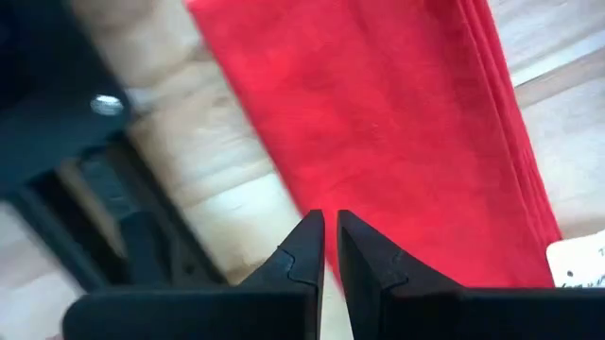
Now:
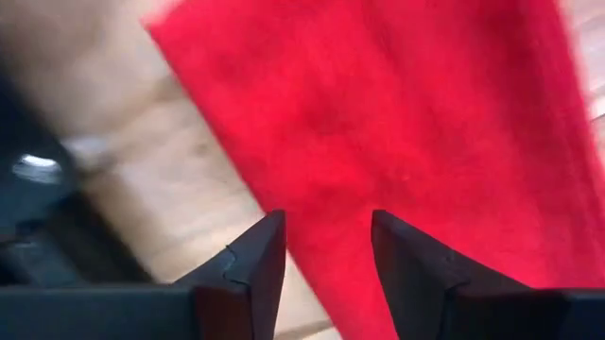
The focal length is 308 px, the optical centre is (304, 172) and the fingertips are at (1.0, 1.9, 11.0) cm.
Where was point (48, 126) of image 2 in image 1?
[112, 76]
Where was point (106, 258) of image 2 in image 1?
[143, 184]
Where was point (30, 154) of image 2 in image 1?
[103, 94]
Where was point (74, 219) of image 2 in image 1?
[122, 151]
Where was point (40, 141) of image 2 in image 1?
[109, 85]
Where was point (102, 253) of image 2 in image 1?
[141, 180]
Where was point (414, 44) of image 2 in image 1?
[380, 22]
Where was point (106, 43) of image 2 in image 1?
[155, 15]
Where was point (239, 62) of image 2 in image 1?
[253, 34]
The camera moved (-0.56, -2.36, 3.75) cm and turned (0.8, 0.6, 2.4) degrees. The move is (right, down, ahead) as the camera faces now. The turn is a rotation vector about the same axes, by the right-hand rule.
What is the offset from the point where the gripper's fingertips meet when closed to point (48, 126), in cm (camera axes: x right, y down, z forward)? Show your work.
Same point in image 1: (112, 76)
Lens distortion: small
Corrected for the turn = (112, 76) rotated by (-0.8, -0.6, -2.4) degrees = (105, 88)
Parallax in x = 105 − 48 = 57 px
Pixels from centre = 105 − 304 = -199 px
Depth = (focal length × move right − pixels from centre × move ahead) ÷ parallax = (308 × (-0.56) − (-199) × 3.75) ÷ 57 = (-172.48 − (-746.25)) ÷ 57 = 573.77 ÷ 57 = 10.1 cm
Right of the camera = (x − centre x) × depth ÷ focal length = (48 − 304) × 10.1 ÷ 308 = -8.4 cm
Down from the camera = (y − centre y) × depth ÷ focal length = (126 − 172) × 10.1 ÷ 308 = -1.5 cm
From the fingertips = (right, down, depth) − fingertips = (-8.4, -1.5, 10.1) − (1.0, 1.9, 11.0) = (-9.4, -3.4, -0.9) cm
Between the fingers? no
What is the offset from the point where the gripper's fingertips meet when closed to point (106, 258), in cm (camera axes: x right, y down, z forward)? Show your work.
Same point in image 1: (143, 184)
Lens distortion: small
Corrected for the turn = (143, 184) rotated by (-0.8, -0.6, -2.4) degrees = (139, 195)
Parallax in y = 195 − 258 = -63 px
Pixels from centre = 195 − 172 = 23 px
Depth = (focal length × move down − pixels from centre × move ahead) ÷ parallax = (308 × (-2.36) − 23 × 3.75) ÷ (-63) = (-726.88 − 86.25) ÷ (-63) = -813.13 ÷ (-63) = 12.9 cm
Right of the camera = (x − centre x) × depth ÷ focal length = (106 − 304) × 12.9 ÷ 308 = -8.3 cm
Down from the camera = (y − centre y) × depth ÷ focal length = (258 − 172) × 12.9 ÷ 308 = 3.6 cm
From the fingertips = (right, down, depth) − fingertips = (-8.3, 3.6, 12.9) − (1.0, 1.9, 11.0) = (-9.3, 1.7, 1.9) cm
Between the fingers? no
